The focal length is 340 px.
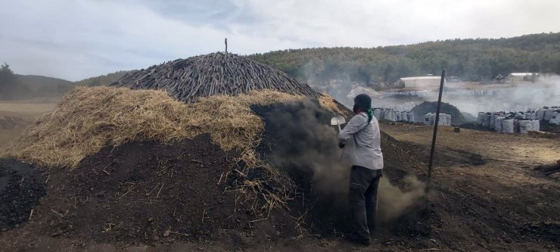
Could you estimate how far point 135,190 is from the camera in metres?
4.55

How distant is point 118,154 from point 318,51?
42201 millimetres

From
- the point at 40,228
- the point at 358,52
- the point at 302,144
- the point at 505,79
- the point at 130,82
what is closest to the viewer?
the point at 40,228

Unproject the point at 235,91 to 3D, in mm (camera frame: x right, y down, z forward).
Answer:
(-836, -643, 6434)

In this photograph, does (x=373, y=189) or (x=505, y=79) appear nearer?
(x=373, y=189)

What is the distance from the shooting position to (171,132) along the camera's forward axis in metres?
5.32

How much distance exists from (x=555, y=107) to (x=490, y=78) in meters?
15.6

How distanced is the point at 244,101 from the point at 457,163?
5.69 metres

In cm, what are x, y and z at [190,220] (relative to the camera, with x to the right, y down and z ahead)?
(-109, 115, 416)

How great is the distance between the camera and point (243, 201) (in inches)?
173

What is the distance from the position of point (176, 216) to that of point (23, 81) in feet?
117

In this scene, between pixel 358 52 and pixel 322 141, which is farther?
pixel 358 52

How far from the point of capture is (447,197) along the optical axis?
516cm

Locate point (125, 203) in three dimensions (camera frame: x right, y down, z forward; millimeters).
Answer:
(-1970, 992, 4336)

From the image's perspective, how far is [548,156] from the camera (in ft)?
30.2

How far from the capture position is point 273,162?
16.3 feet

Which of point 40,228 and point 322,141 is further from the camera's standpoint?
point 322,141

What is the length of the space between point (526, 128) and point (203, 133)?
13.4m

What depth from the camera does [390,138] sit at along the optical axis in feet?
26.2

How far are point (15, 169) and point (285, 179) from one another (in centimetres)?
394

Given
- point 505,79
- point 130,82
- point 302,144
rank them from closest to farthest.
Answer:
point 302,144
point 130,82
point 505,79

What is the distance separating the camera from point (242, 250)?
385cm

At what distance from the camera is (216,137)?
17.2 ft
